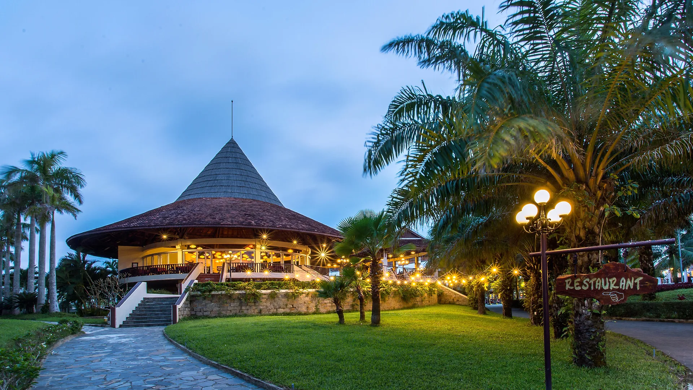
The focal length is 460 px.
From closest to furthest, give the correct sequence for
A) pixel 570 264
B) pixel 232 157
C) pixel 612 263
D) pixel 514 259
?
pixel 612 263 → pixel 570 264 → pixel 514 259 → pixel 232 157

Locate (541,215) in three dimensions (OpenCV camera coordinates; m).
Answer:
(3.09, 0.32, 7.23)

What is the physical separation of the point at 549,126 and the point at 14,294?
118ft

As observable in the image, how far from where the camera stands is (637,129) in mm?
8461

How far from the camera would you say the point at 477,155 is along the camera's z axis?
6.48 meters

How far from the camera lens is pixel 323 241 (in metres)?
37.0

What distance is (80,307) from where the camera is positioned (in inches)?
1215

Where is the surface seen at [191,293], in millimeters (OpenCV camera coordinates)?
(-6948, 4398, 20375)

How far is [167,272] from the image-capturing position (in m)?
29.2

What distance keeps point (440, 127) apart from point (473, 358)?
451 cm

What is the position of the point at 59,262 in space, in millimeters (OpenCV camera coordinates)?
(-21582, 5087, 34250)

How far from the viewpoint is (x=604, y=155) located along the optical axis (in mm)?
9211

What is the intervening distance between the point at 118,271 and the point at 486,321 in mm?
27434

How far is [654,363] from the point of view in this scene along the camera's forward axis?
8664 mm

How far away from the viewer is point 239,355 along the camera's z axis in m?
9.65

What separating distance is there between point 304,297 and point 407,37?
51.1 ft

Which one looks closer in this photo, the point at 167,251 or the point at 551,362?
the point at 551,362

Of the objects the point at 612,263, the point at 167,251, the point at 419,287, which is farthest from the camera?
the point at 167,251

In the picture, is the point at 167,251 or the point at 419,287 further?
the point at 167,251

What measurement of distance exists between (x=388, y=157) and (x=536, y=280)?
1003 centimetres

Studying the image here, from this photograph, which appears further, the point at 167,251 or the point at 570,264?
the point at 167,251

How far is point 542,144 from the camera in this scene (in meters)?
7.67

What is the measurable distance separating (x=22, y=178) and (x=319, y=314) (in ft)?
70.4
